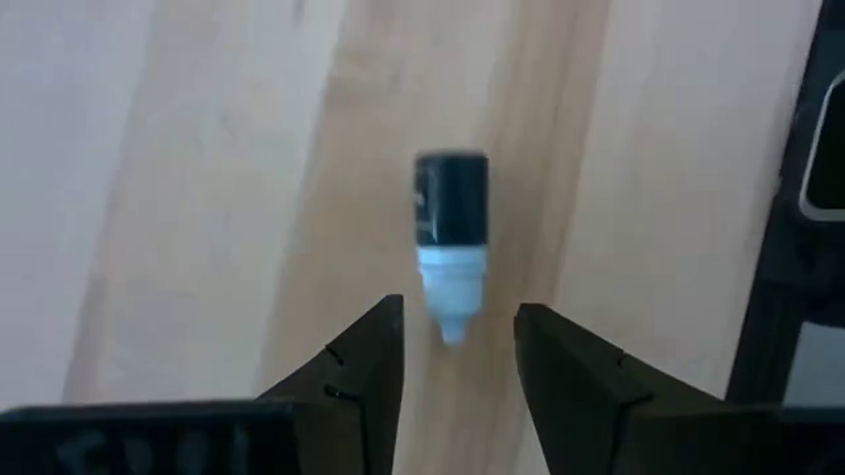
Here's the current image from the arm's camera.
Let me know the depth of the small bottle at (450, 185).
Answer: Roughly 104 millimetres.
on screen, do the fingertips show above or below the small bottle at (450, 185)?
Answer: Below.
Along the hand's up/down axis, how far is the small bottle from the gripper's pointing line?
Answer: Up by 33 millimetres.
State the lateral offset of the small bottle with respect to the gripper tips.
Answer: Left by 4 millimetres.
